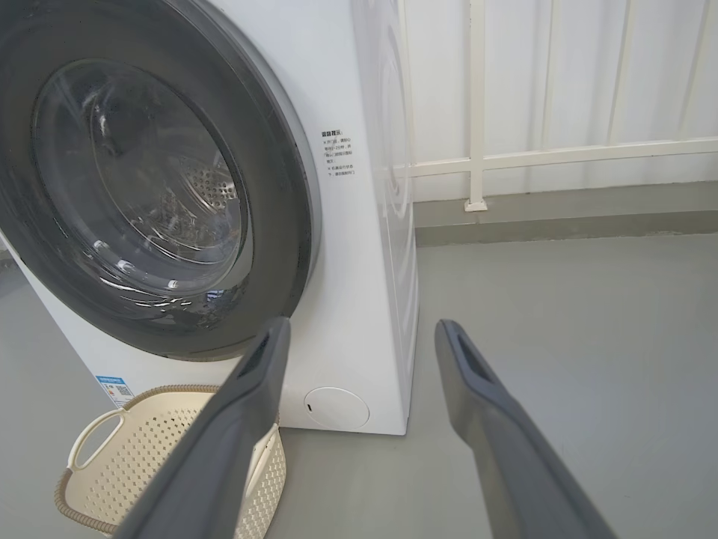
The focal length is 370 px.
(1) Could you tell me how far apart the low kerb at column 621, row 214 and the white railing at column 583, row 153 really are, in centimetres?
Solution: approximately 20.8 centimeters
(2) How far is the point at column 179, row 162 to the point at column 120, row 33, in centimetres?
Solution: approximately 15.8 centimeters
(3) Please tell me the depth of the point at column 649, row 147 as seen from the camera. Give it in centimetres.
Solution: approximately 105.4 centimeters
(4) What's the range from the camera to the white railing at column 583, row 153, in centimetres?
Solution: approximately 108.8 centimeters
